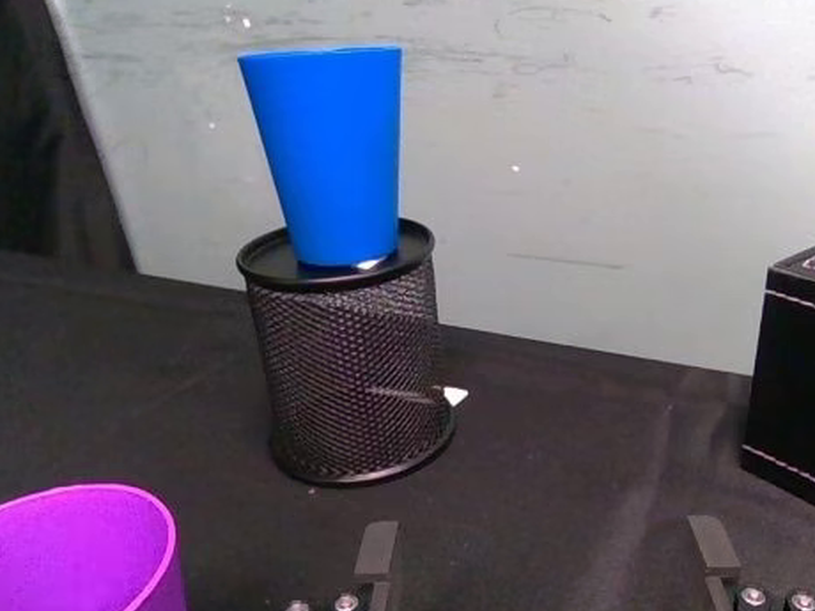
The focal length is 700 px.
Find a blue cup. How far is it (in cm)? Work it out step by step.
Location: (325, 103)
Endpoints: (320, 51), (331, 264)
Size in the image = √((331 − 320)² + (264 − 51)²) = 213 px
Real size ≈ 8.3 cm
Distance = focal length × real size / size in the image = 700 × 8.3 / 213 = 27.3 cm
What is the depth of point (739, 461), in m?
0.311
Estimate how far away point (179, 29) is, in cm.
81.2
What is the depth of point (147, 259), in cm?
101.4
